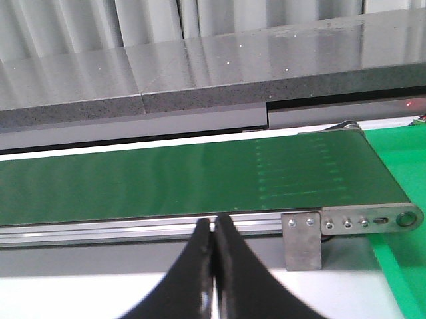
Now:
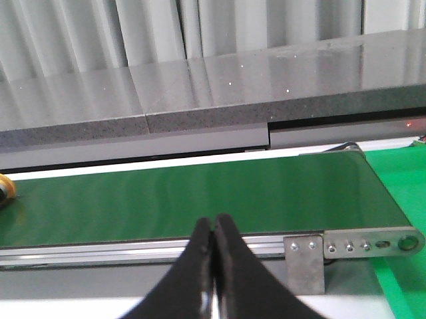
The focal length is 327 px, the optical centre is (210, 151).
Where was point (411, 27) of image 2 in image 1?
[413, 6]
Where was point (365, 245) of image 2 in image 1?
[363, 221]
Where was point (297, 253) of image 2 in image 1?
[294, 230]
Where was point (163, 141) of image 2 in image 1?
[160, 121]
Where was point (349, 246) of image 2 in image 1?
[347, 222]
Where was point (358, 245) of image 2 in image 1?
[356, 221]
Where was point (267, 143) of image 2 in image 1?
[265, 123]
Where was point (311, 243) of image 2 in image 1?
[309, 220]
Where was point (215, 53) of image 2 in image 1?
[213, 33]
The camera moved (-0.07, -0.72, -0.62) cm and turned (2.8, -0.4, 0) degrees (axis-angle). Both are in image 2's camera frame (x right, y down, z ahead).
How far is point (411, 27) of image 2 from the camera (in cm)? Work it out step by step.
Same point in image 1: (413, 6)
Lens distortion: small
With the camera's turn undone = (413, 6) rotated by (-2.8, 0.4, 0) degrees = (412, 24)
Shift in y = 24 - 27 = -3 px, too small to triangulate
Estimated depth ~ 106.6 cm
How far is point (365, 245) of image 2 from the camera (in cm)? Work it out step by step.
Same point in image 1: (363, 221)
Lens distortion: small
With the camera's turn undone = (363, 221) rotated by (-2.8, 0.4, 0) degrees = (368, 238)
Shift in y = 238 - 245 = -7 px, too small to triangulate
Estimated depth ~ 28.2 cm
